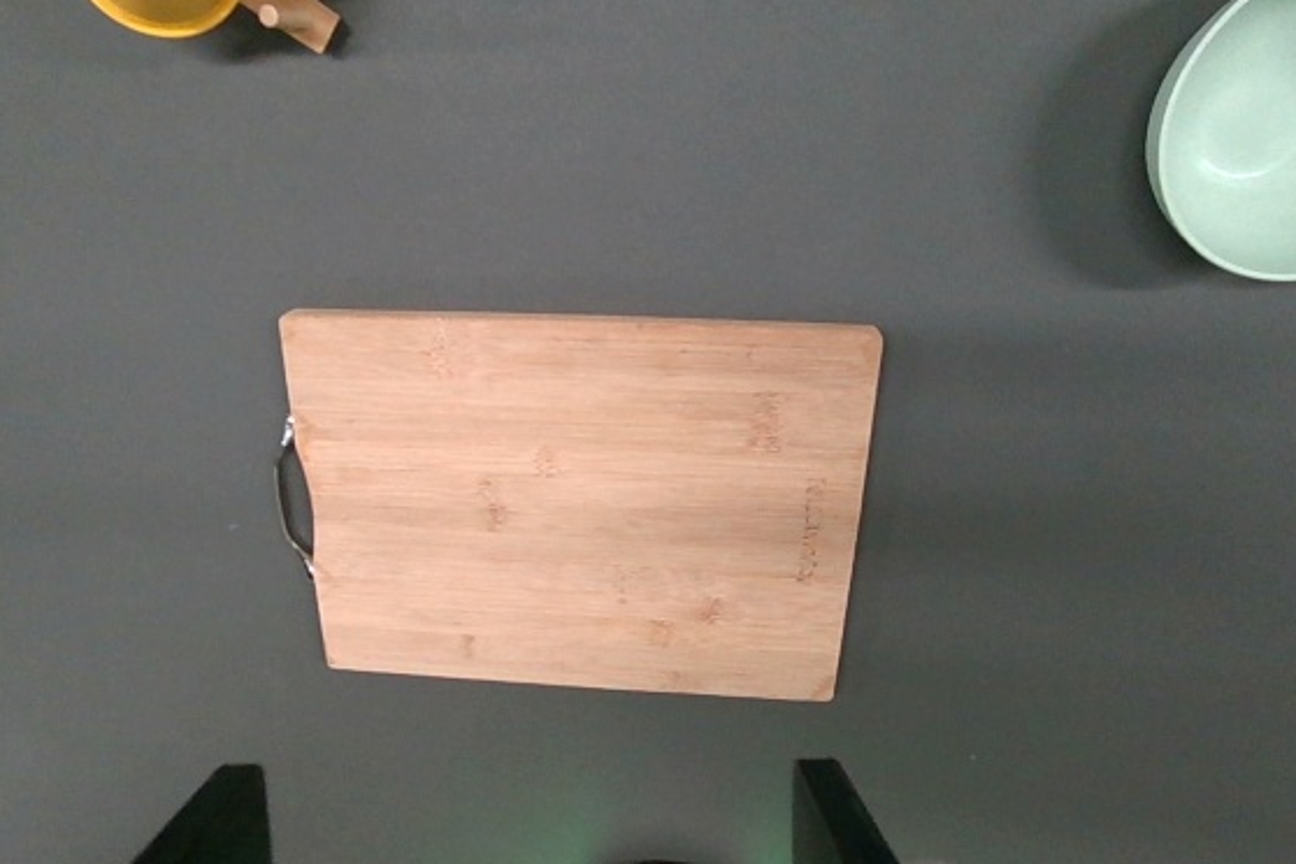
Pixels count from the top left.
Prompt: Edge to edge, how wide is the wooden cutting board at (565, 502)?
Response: Approximately 32.3 centimetres

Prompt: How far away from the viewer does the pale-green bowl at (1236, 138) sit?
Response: Approximately 42.2 centimetres

